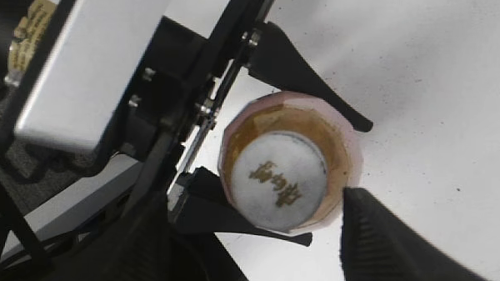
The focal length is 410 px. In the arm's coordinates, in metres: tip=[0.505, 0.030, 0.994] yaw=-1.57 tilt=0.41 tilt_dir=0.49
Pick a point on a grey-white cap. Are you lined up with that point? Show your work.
Grey-white cap: at (279, 180)
Spot straight below the gripper: (258, 217)
Error right in the picture ≈ 0.007 m
Error up in the picture ≈ 0.011 m
Picture right, in the arm's axes = (cos(yaw), sin(yaw)) = (cos(-1.57), sin(-1.57)) = (0.001, -1.000)
Picture up, in the arm's axes = (-sin(yaw), cos(yaw)) = (1.000, 0.001)
Move = error right × picture right + error up × picture up = 0.007 × (0.001, -1.000) + 0.011 × (1.000, 0.001) = (0.011, -0.007) m
Target = tip + move = (0.505, 0.030) + (0.011, -0.007) = (0.516, 0.023) m
Length of the move = √(0.011² + (-0.007)²) = 0.013 m
Lined up (within 0.02 m)? 0.013 < 0.02, so yes
